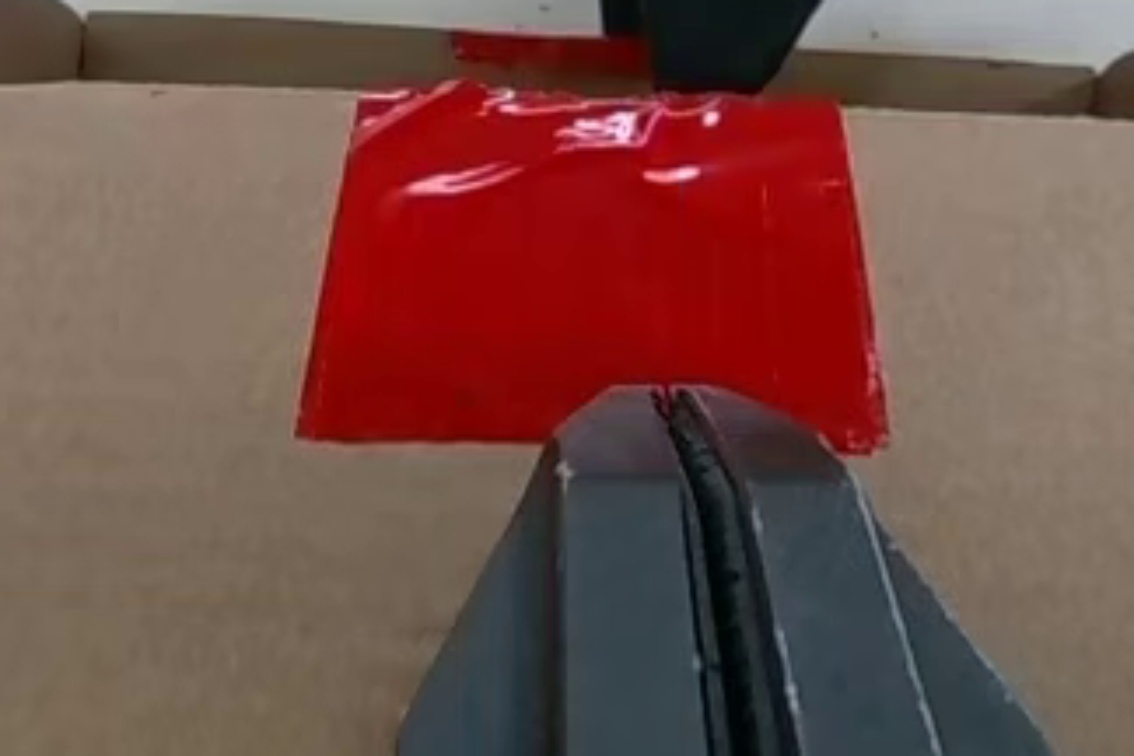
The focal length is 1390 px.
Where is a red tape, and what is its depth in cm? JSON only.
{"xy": [540, 250], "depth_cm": 12.1}
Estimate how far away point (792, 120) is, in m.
0.132
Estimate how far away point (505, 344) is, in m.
0.114
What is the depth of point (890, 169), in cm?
12.6
